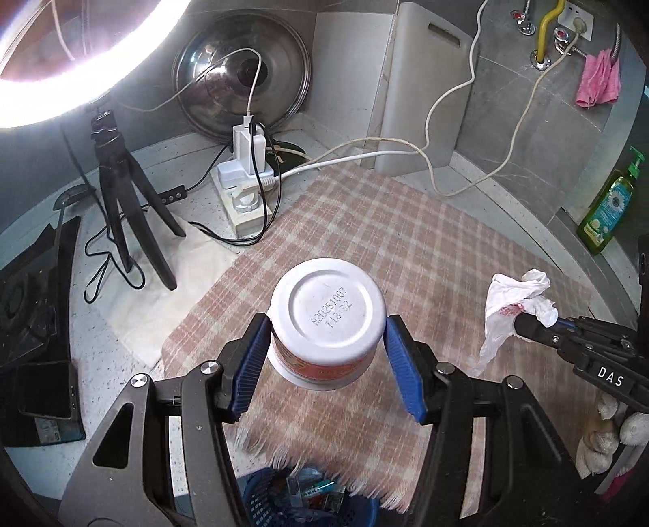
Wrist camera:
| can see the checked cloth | Yes |
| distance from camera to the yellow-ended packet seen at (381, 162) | No yellow-ended packet in view |
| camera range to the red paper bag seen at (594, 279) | No red paper bag in this image |
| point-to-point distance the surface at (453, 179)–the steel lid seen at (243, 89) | 50.2 centimeters |
